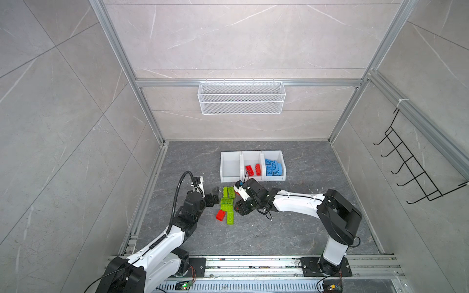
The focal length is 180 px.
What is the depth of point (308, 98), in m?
1.03
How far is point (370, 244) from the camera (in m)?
0.82
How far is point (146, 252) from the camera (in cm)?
47.0
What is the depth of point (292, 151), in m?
1.18
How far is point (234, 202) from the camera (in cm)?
94.0
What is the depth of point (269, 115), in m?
1.11
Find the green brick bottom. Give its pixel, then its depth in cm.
(230, 215), 89.2 cm
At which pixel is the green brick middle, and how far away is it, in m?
(223, 201), 0.927 m
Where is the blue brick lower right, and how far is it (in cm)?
(272, 167), 102.2 cm
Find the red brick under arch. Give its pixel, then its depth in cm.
(258, 167), 105.4 cm
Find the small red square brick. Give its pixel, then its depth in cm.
(220, 214), 88.9 cm
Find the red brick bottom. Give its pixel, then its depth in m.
(250, 171), 1.049 m
